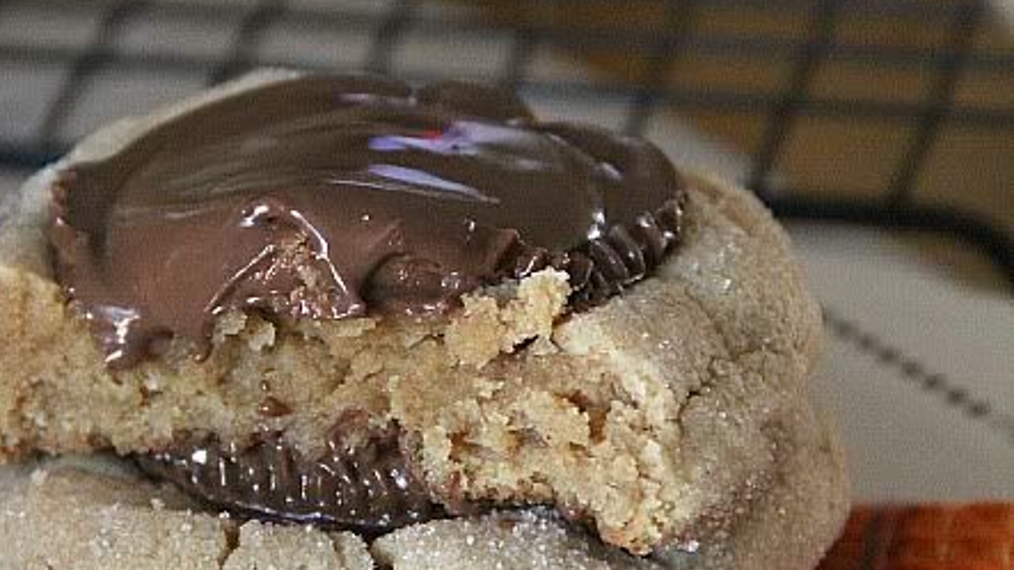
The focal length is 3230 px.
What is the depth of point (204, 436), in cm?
25.3
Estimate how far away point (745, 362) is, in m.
0.25
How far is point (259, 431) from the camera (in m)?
0.25
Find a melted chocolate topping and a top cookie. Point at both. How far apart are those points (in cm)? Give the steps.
Melted chocolate topping: at (351, 209), depth ≈ 24.3 cm
Top cookie: at (362, 378), depth ≈ 24.8 cm
Offset across the image ≈ 1.3 cm
Depth offset = 24.8 − 24.3 = 0.5 cm
Total distance = √(offset across the image² + depth offset²) = √(1.3² + 0.5²) = 1.4 cm
